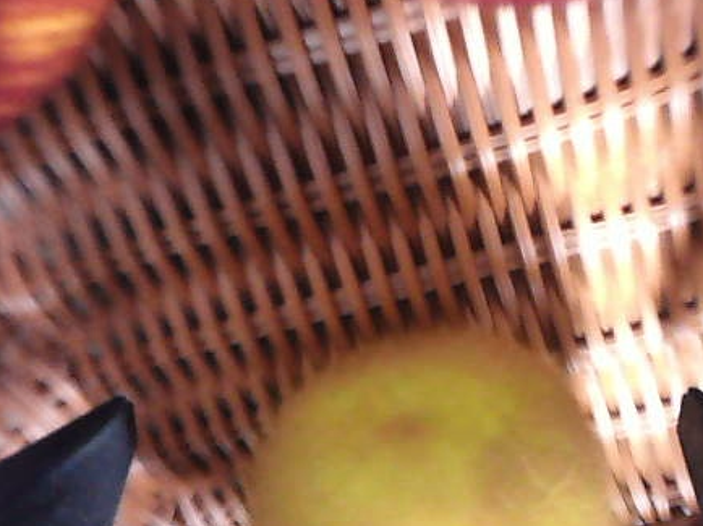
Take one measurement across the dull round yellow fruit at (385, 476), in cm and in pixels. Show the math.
Actual span ≈ 5.3 cm
Edges: (251, 476), (609, 476)
Span in pixels = 609 - 251 = 358 px
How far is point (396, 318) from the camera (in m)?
0.138
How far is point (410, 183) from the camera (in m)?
0.126
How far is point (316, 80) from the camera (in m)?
0.118
